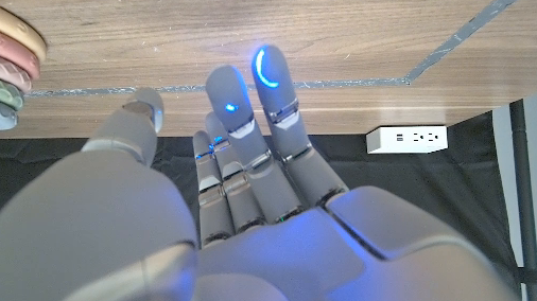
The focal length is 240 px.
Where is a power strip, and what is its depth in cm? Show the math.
Position in the image: (392, 139)
Edge pixels: (406, 126), (406, 153)
Size in pixels = 153 − 126 = 27 px
True size ≈ 6.0 cm
Distance = focal length × true size ÷ size in pixels = 240 × 6.0 ÷ 27 = 53.3 cm
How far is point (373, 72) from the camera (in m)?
0.298
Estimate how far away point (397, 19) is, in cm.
21.0
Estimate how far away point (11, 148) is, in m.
0.638
